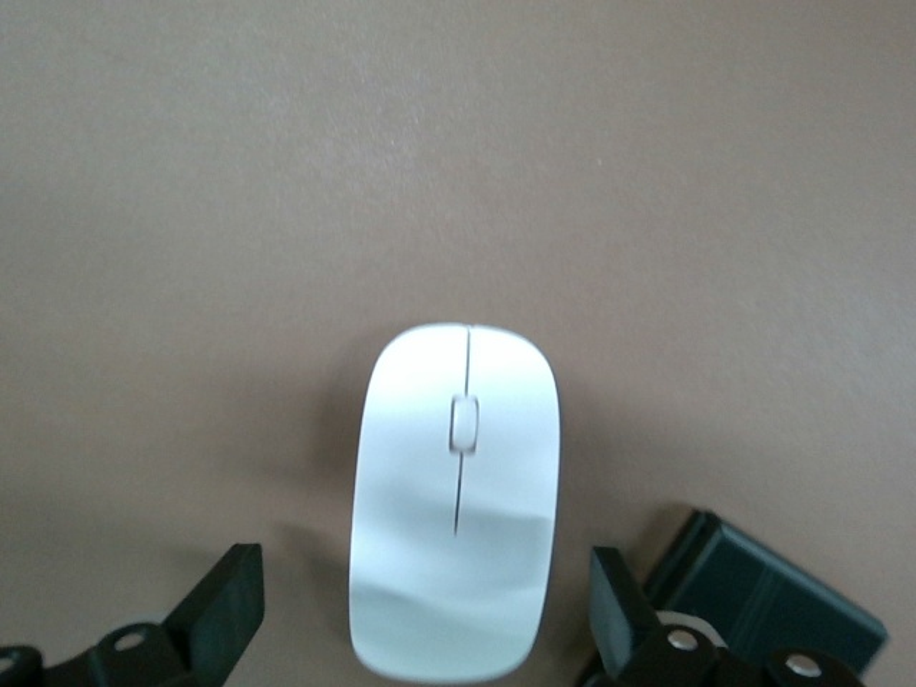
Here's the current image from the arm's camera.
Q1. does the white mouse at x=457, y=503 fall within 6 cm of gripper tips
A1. yes

